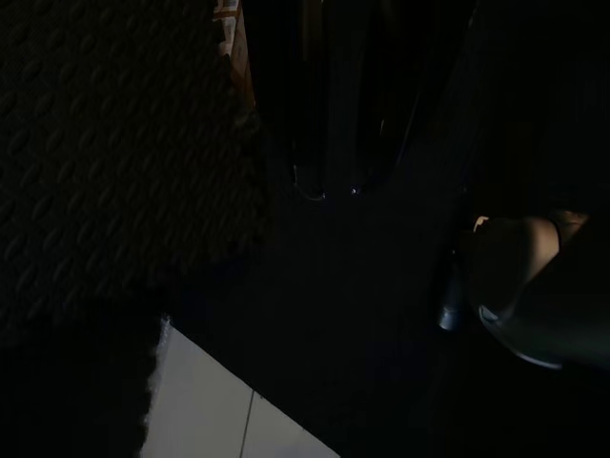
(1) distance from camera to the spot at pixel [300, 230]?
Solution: Looks like 0.656 metres.
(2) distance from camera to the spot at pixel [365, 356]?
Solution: Looks like 0.623 metres.
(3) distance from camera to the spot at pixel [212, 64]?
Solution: Looks like 0.572 metres.
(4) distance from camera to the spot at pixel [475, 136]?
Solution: Looks like 0.579 metres.
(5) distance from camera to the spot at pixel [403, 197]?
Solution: Looks like 0.609 metres.
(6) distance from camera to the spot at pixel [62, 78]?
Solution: Looks like 0.412 metres.
